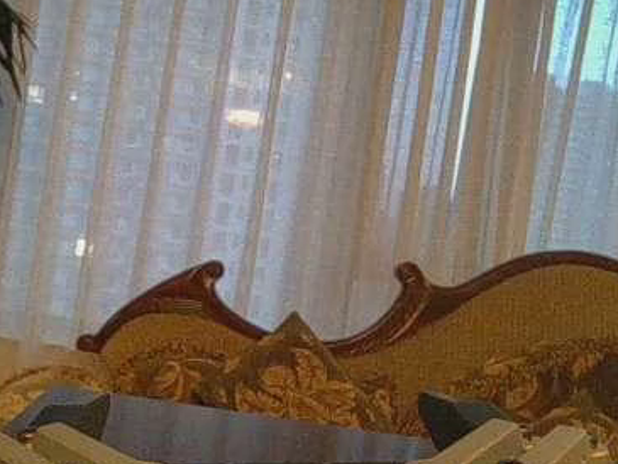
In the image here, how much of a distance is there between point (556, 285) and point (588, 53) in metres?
1.188

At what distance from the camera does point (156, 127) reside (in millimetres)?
2452

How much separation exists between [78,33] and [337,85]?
3.233 ft

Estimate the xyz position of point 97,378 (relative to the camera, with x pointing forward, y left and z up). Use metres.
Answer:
(1.531, 0.503, -0.349)

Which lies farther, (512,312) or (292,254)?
(292,254)

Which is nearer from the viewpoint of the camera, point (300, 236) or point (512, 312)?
point (512, 312)

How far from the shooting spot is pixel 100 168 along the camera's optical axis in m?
2.422

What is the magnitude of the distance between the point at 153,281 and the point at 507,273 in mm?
1239

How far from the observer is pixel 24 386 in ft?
4.411

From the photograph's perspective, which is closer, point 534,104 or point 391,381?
point 391,381

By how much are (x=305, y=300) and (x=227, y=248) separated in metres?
0.353

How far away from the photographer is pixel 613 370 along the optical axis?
1.722 metres

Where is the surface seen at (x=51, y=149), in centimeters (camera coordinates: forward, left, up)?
(239.6, 95.7, 30.7)

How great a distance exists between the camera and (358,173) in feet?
8.408

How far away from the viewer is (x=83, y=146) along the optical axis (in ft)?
7.917

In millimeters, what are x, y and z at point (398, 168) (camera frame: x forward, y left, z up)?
(2586, -332, 238)

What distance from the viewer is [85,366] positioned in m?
1.660

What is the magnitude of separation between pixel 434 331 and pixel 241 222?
889 millimetres

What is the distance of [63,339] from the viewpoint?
2391 mm

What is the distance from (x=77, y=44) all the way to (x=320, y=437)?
2189 mm

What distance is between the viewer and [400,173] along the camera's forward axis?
2587 mm
